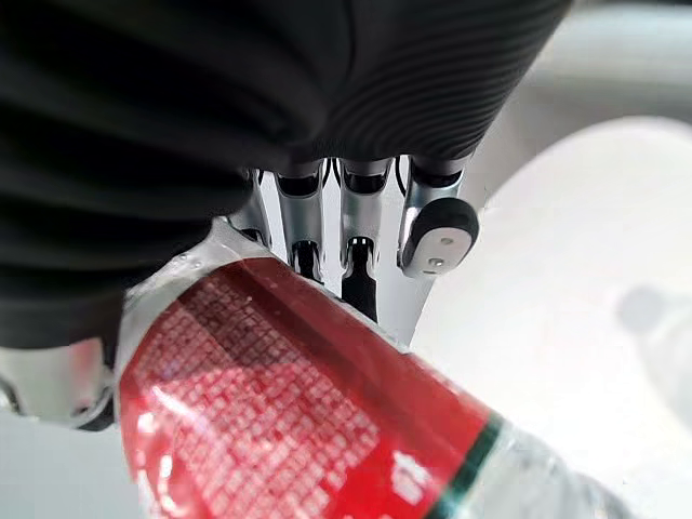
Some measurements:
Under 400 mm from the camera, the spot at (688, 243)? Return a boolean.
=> true
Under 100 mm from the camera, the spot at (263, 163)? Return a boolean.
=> true
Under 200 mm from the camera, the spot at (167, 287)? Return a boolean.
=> true
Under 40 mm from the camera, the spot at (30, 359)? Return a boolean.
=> false
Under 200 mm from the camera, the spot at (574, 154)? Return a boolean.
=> false
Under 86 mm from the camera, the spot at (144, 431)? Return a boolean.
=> true
